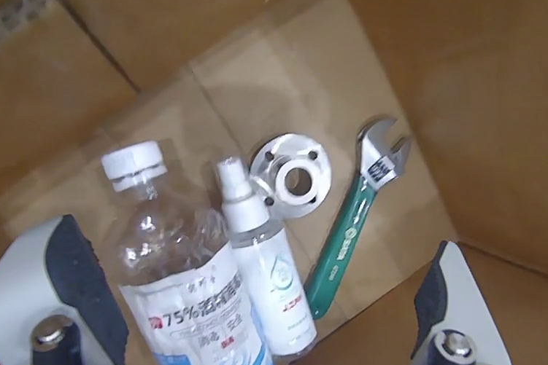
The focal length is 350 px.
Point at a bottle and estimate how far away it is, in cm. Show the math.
Pixel: (259, 239)
Opposite edges: (232, 157), (296, 357)
Apparent span = √((296 − 232)² + (357 − 157)²) = 210 px
Real span ≈ 14.1 cm
Depth = focal length × real span / apparent span = 350 × 14.1 / 210 = 23.5 cm
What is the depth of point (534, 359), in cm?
17.9
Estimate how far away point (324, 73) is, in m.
0.234
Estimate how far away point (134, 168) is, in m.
0.180
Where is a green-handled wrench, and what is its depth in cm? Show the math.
Pixel: (381, 164)
Opposite edges: (323, 315), (393, 118)
Apparent span = √((393 − 323)² + (315 − 118)²) = 209 px
Real span ≈ 15.3 cm
Depth = focal length × real span / apparent span = 350 × 15.3 / 209 = 25.6 cm
